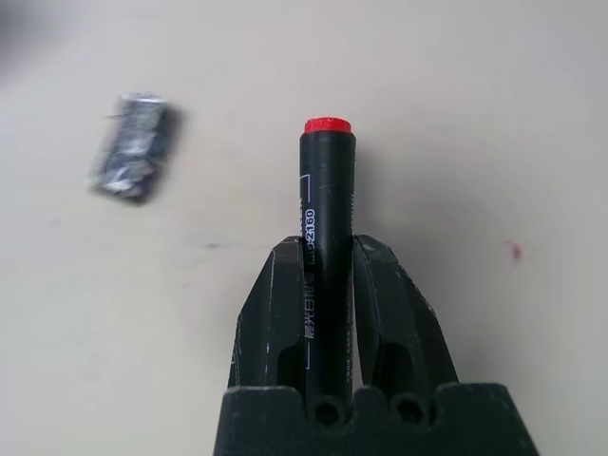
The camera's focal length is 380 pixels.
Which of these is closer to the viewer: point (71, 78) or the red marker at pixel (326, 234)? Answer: The red marker at pixel (326, 234)
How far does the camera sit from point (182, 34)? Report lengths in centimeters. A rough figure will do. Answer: 17 centimeters
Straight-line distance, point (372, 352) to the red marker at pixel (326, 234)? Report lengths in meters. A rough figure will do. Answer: 0.04 meters
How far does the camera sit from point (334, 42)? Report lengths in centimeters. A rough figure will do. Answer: 18 centimeters
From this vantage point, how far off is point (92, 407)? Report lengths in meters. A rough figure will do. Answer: 0.15 meters
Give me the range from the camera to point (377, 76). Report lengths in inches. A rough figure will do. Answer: 7 inches
